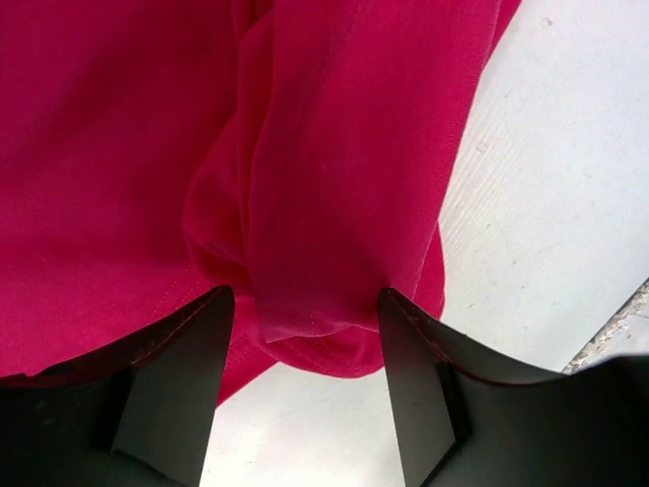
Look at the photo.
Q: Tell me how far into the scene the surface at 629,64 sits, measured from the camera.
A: From where the picture was taken, the surface at 629,64 is about 17.9cm away.
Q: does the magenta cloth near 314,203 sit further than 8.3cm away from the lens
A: Yes.
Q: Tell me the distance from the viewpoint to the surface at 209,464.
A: The surface at 209,464 lies at roughly 24.5cm from the camera.
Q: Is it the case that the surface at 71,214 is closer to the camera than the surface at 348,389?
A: Yes.
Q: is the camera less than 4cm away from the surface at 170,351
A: No.
